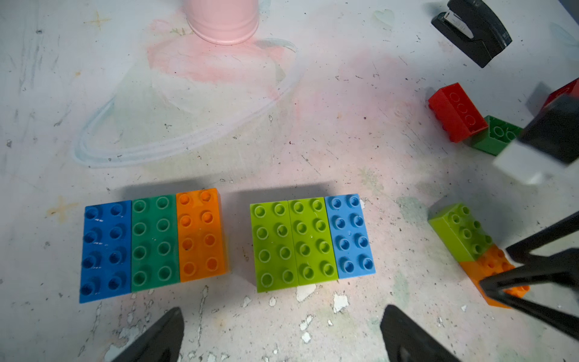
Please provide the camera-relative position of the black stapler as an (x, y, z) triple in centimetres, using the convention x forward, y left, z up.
(28.1, -26.1, 21.8)
